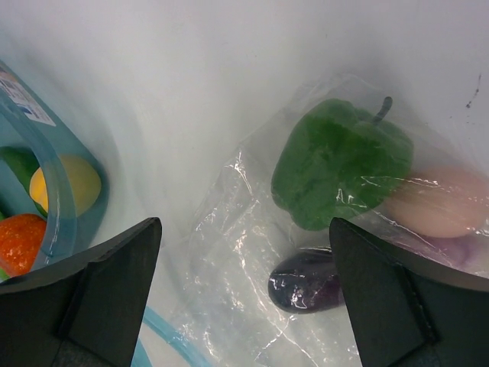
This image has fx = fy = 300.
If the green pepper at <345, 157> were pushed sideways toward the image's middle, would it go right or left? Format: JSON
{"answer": "left"}
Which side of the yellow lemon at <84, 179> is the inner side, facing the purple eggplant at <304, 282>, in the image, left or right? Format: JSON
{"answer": "right"}
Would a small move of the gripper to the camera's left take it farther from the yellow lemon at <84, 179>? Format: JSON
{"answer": "no"}
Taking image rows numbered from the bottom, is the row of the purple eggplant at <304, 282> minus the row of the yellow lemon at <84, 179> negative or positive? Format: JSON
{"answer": "negative"}
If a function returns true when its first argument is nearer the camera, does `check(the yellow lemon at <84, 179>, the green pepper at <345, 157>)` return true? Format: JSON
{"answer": "no"}
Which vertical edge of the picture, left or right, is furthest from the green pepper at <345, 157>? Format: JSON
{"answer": "left"}
